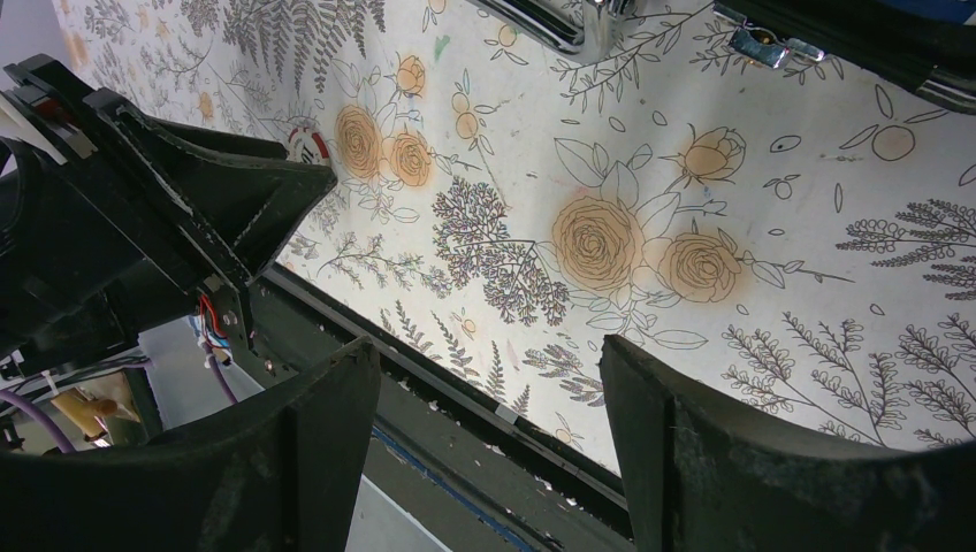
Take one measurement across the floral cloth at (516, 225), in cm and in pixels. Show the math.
Real size ≈ 17.9 cm
Edges: (516, 30), (516, 409)
Size in the image = 409 - 30 = 379 px
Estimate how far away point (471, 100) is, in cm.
21.5
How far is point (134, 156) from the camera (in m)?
0.196
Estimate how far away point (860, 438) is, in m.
0.163
